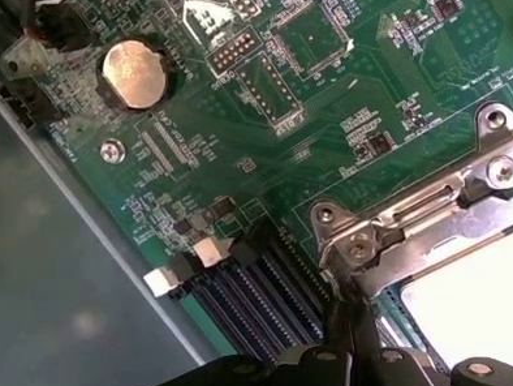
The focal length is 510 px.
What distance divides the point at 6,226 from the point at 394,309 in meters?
0.121

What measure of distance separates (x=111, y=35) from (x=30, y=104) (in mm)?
32

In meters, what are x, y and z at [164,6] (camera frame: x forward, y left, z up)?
(0.146, 0.026, 0.053)

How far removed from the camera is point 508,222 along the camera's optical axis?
5.29 inches

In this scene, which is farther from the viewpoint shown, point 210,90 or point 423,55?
point 210,90

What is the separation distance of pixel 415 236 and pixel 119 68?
0.323 feet

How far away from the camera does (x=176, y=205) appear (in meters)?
0.169

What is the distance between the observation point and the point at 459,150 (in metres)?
0.138

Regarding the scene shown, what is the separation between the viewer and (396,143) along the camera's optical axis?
142 millimetres

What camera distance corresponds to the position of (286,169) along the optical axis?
0.506 feet

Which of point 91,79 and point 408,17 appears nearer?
point 408,17

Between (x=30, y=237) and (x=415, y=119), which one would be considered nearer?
(x=415, y=119)

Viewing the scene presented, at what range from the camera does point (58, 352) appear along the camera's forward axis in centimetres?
16.6

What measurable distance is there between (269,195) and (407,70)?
0.056 meters

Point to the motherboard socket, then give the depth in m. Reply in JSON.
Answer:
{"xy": [491, 233], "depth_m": 0.137}

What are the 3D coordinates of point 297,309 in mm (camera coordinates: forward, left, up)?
(169, -14, -38)

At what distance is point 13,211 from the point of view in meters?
0.162

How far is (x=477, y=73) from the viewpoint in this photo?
0.129 metres
